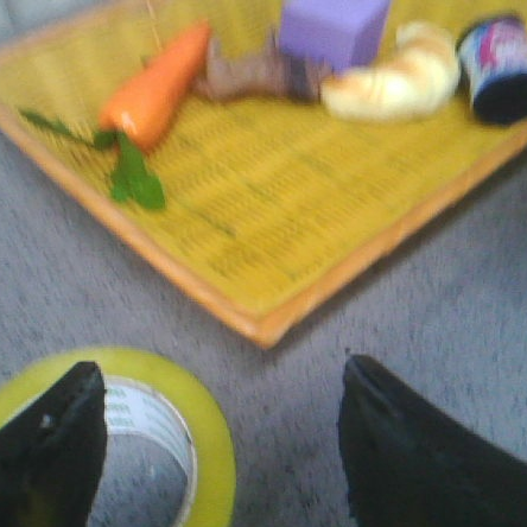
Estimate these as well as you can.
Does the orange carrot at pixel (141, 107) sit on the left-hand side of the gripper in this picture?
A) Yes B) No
A

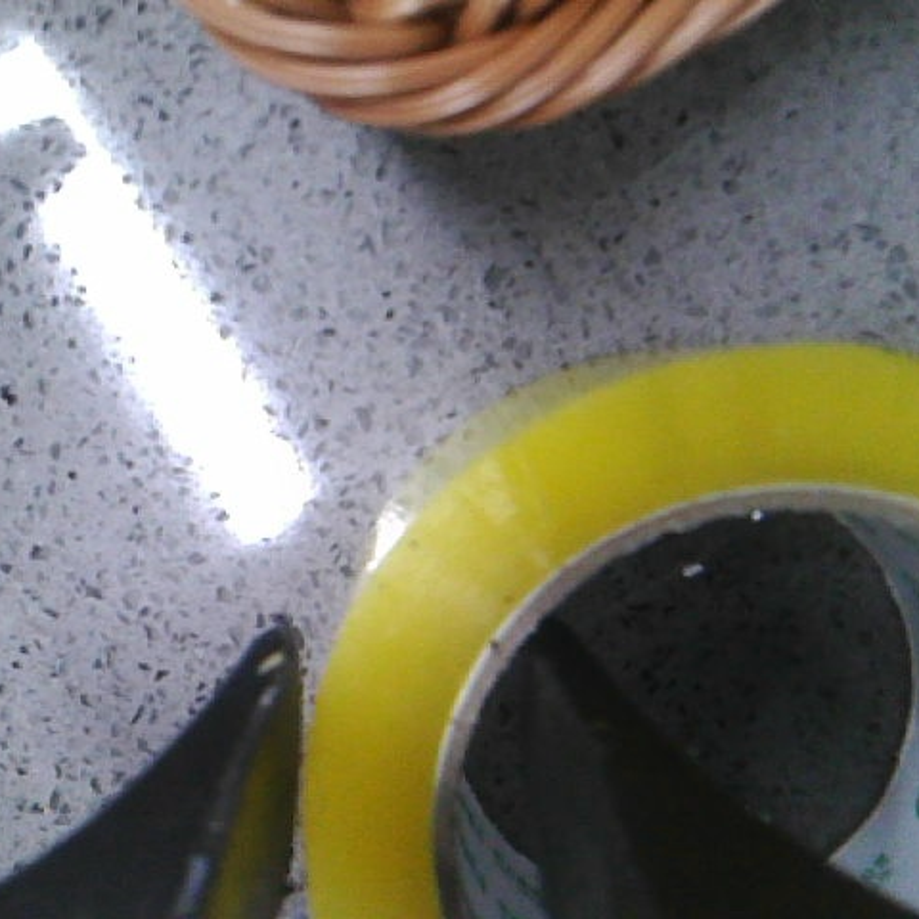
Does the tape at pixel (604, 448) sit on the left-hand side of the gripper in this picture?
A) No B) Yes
A

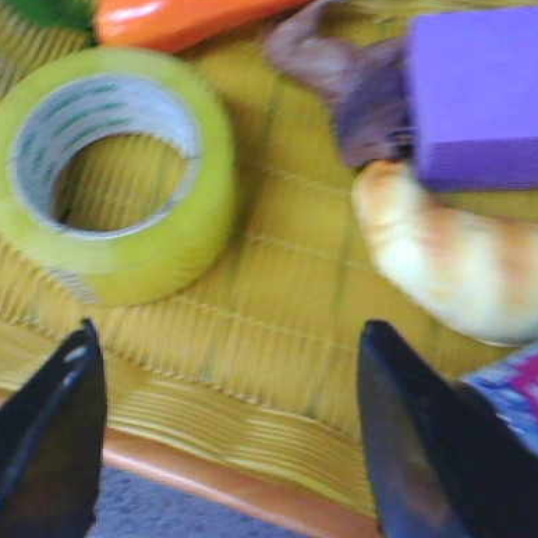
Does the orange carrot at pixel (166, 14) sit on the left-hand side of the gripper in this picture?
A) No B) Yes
B

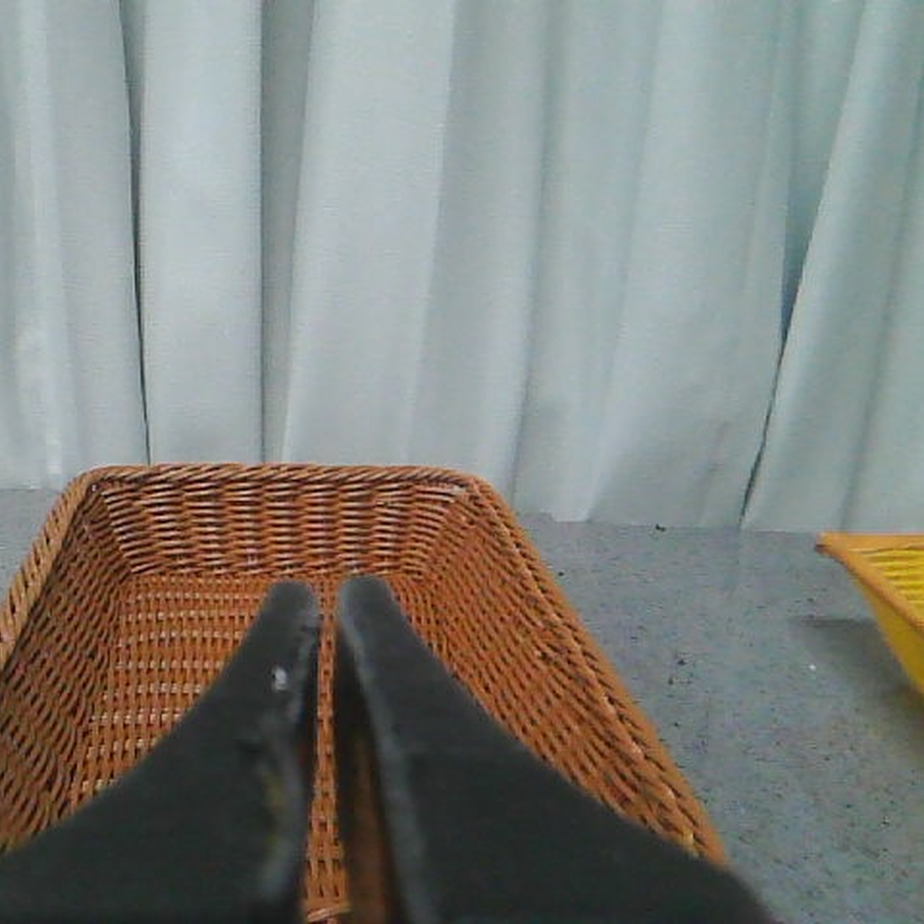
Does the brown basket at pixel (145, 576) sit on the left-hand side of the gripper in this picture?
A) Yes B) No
A

